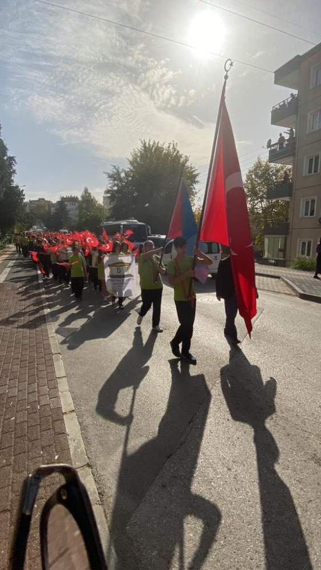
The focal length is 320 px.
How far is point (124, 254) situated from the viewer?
930 centimetres

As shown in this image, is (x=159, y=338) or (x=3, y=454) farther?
(x=159, y=338)

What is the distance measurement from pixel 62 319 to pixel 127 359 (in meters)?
3.32

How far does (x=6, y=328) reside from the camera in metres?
7.18

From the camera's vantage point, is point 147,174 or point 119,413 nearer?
point 119,413

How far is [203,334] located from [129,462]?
3.81 metres

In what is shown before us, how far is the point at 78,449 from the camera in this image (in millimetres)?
3020

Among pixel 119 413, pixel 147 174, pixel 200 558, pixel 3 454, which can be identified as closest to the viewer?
pixel 200 558

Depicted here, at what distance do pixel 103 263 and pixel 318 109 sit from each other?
20.9 metres

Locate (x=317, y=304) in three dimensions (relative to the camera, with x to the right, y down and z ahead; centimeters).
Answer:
(441, 55, 901)

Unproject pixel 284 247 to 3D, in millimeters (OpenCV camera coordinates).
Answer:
(10157, -3064, 26243)

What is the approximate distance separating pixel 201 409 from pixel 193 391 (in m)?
0.45

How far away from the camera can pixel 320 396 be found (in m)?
3.98

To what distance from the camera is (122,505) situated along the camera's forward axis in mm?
2456

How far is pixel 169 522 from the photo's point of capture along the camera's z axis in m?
2.30

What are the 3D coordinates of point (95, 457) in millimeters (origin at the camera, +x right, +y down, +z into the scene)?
(-601, 1599, 2969)

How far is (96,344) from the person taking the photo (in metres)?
6.11

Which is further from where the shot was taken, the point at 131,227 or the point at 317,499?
the point at 131,227

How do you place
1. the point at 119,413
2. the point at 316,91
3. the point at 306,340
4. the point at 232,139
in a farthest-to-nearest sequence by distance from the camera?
1. the point at 316,91
2. the point at 306,340
3. the point at 232,139
4. the point at 119,413

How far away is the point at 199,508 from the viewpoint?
2.40m

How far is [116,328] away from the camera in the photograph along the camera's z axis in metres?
7.19

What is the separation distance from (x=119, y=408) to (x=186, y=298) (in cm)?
194

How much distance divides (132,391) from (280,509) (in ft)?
7.32
